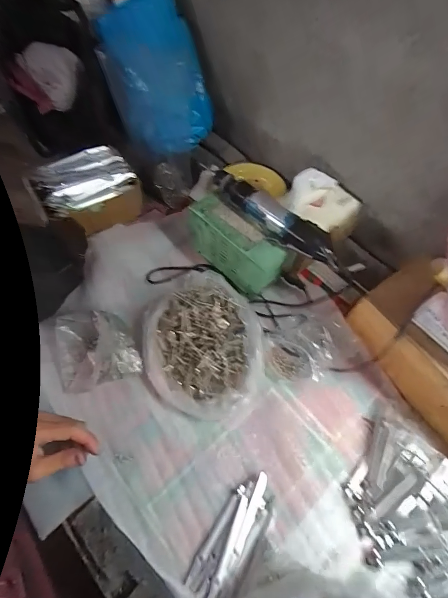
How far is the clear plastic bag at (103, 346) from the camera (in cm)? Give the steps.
Opposite edges: (55, 353), (139, 354)
True size ≈ 12.0 cm
Size in the image = √((139 − 55)² + (354 − 353)²) = 84 px
Focal length ≈ 340 px
Distance = focal length × true size / size in the image = 340 × 12.0 / 84 = 48.6 cm
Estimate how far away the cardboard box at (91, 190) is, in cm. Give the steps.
Opposite edges: (41, 209), (136, 175)
True size ≈ 17.4 cm
Size in the image = √((136 − 41)² + (209 − 175)²) = 101 px
Distance = focal length × true size / size in the image = 340 × 17.4 / 101 = 58.6 cm
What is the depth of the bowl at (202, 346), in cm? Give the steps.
Opposite edges: (207, 271), (207, 421)
True size ≈ 21.9 cm
Size in the image = 421 − 271 = 150 px
Distance = focal length × true size / size in the image = 340 × 21.9 / 150 = 49.6 cm
